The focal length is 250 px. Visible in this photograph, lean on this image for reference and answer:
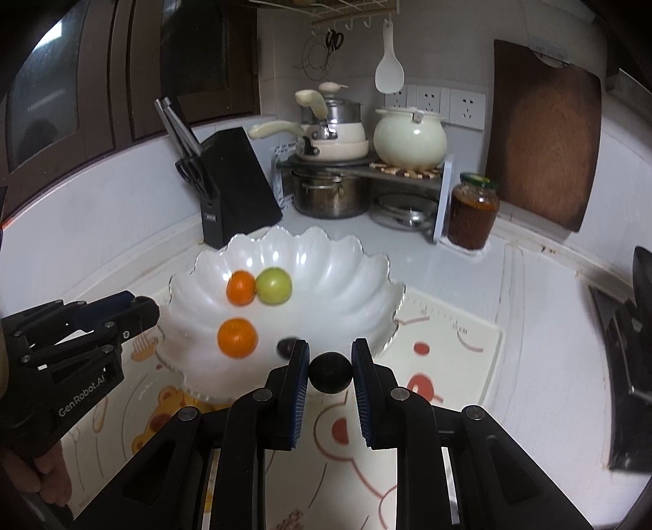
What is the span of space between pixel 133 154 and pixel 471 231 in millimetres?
670

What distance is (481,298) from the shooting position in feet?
1.145

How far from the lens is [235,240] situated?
14.29 inches

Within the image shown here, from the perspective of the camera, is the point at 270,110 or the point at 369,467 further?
the point at 270,110

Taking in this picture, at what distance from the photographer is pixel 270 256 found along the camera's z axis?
375 millimetres

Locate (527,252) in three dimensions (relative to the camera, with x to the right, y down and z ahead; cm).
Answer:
(47.2, -6.8, 46.1)

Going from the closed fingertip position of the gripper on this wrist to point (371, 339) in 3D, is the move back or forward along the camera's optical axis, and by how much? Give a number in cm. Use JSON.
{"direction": "forward", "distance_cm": 13.0}

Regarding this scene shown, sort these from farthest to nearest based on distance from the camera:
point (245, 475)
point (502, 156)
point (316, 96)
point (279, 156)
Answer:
point (279, 156)
point (502, 156)
point (316, 96)
point (245, 475)

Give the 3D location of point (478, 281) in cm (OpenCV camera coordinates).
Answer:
(25.9, 0.1, 38.3)

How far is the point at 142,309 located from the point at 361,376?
6.12 inches

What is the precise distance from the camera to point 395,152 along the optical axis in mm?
443

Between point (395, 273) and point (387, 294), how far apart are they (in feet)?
0.441

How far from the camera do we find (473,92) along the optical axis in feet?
1.232

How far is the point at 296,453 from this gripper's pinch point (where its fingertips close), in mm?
138

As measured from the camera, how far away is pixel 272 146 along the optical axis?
0.523 metres

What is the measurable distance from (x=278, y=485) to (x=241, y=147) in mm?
500

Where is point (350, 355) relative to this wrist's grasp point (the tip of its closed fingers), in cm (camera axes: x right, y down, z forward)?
(1.9, 3.6, 10.7)

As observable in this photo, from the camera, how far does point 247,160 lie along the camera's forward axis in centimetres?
42.1

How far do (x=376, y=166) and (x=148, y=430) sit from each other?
580 millimetres

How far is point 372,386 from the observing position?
0.079 metres

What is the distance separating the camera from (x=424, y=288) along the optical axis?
1.217 feet

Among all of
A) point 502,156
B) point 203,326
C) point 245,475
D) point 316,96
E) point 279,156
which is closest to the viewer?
point 245,475

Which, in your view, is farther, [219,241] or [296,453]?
[219,241]

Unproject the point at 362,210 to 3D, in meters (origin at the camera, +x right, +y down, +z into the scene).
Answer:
(0.078, -0.166, 0.582)

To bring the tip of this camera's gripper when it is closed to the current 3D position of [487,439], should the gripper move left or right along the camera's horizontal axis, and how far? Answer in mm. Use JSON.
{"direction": "right", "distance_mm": 42}

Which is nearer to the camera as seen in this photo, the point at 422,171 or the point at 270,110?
the point at 422,171

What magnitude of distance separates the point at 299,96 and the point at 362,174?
0.204 meters
